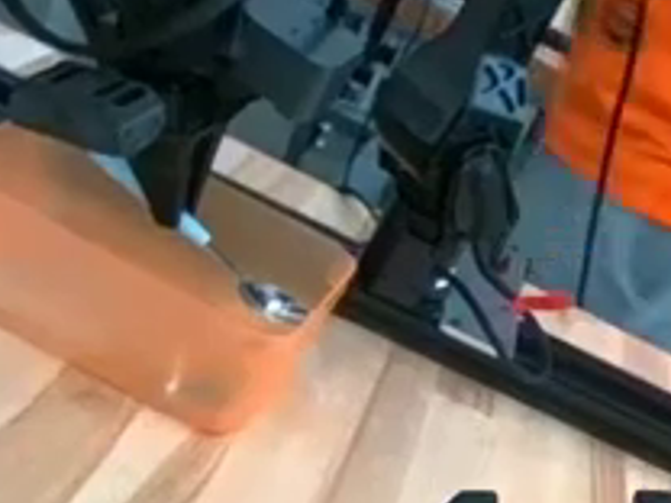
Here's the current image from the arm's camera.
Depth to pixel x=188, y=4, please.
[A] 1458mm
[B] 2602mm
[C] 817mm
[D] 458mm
[D]
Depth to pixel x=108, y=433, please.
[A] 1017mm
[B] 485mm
[B]
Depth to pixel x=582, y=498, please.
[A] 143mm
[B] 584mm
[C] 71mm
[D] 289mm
[B]
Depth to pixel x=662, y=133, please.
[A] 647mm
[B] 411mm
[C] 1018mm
[C]
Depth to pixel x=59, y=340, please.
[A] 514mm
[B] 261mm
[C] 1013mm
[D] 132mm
[A]
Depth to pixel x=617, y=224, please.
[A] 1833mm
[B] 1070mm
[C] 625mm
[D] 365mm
[B]
